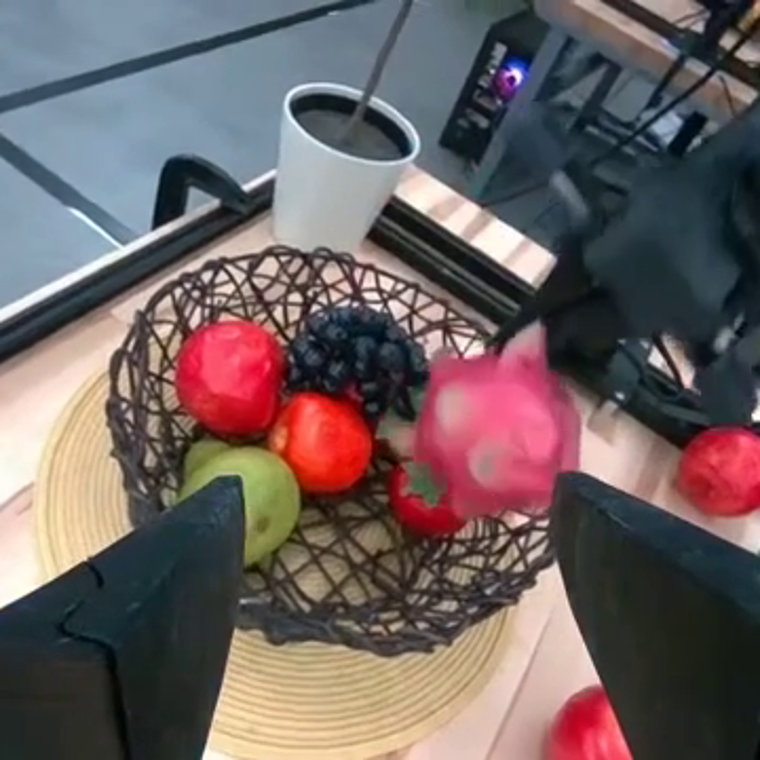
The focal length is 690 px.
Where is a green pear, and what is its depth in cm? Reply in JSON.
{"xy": [275, 526], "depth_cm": 43.4}
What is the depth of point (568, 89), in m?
2.797
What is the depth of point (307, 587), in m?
0.475
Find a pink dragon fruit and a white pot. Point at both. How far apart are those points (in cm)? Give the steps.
Pink dragon fruit: pixel (501, 425), depth ≈ 34.8 cm
White pot: pixel (332, 186), depth ≈ 62.8 cm
Difference across the image ≈ 22.1 cm
Depth difference = 62.8 − 34.8 = 28.0 cm
Distance = √(difference across the image² + depth difference²) = √(22.1² + 28.0²) = 35.7 cm
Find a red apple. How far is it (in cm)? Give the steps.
Pixel: (229, 372)
Opposite edges: (222, 434), (235, 321)
Span in the image = √((235 − 222)² + (434 − 321)²) = 114 px
True span ≈ 7.9 cm
Distance from the camera = focal length × true span ÷ span in the image = 690 × 7.9 ÷ 114 = 47.8 cm
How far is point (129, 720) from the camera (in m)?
0.064
